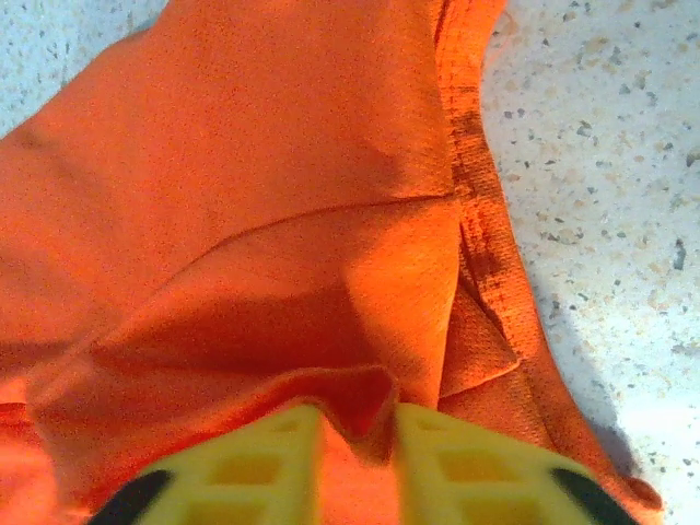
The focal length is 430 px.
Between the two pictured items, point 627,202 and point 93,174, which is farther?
point 93,174

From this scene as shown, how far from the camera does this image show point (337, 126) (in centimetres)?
11.6

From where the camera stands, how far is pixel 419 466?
0.071 meters

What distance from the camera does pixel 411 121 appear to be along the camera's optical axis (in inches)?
4.17

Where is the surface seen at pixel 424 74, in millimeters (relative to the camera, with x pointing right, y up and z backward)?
(18, 47, -105)

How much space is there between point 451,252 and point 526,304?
0.029 m

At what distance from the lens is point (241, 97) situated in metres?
0.127

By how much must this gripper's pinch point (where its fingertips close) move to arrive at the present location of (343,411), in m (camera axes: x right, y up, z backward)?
(-0.003, 0.000, -0.008)

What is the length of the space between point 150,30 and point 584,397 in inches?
6.87

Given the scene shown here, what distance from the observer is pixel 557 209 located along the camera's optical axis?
4.59 inches

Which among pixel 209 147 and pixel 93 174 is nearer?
pixel 209 147

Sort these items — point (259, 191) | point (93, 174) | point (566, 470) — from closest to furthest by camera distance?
point (566, 470)
point (259, 191)
point (93, 174)

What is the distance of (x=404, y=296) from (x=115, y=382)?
11.2 cm

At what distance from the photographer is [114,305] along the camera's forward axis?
166 mm

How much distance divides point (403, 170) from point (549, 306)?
0.191 ft

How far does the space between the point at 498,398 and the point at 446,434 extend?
0.047 metres

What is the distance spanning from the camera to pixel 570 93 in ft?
0.363

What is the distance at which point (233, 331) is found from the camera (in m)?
0.131

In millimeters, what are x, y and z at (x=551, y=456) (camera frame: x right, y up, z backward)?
(31, -30, -67)

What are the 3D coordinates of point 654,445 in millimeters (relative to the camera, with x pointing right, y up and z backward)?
(84, -50, -118)

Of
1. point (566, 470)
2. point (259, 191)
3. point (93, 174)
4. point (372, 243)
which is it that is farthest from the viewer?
point (93, 174)

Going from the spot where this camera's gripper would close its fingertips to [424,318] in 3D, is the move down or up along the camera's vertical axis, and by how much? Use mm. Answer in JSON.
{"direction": "up", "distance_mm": 22}

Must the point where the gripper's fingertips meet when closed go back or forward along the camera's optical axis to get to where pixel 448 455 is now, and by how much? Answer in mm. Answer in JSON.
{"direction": "back", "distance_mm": 25}

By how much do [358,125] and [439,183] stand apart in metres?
0.027

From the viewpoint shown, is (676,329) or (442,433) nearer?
(442,433)

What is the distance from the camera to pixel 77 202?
16.4cm

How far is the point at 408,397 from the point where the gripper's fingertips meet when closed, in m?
0.022
